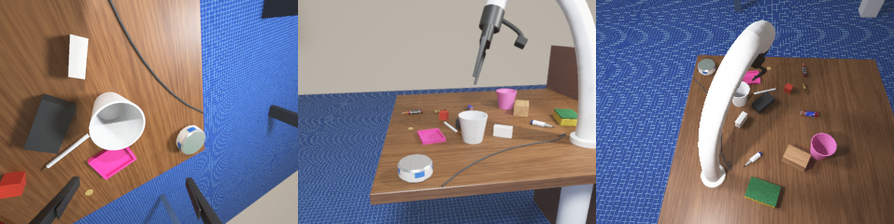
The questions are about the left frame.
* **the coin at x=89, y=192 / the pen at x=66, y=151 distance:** 5.9 inches.
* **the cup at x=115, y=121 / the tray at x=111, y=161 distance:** 4.7 inches.
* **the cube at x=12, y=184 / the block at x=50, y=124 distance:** 5.3 inches.
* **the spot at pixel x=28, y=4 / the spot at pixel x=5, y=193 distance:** 12.4 inches.
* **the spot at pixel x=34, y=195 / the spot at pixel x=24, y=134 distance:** 6.1 inches.
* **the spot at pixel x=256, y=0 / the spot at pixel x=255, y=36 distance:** 12.4 inches.
